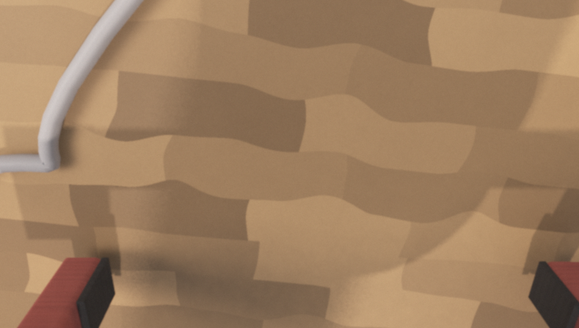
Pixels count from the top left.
A string stretched from point <266, 40> to point <437, 240> would measure 61 mm.
Point <408, 194> lies at roughly 105 mm from the camera.
Point <437, 240> lies at roughly 111 mm from the camera.
Point <290, 59> sits 93 mm from the camera.
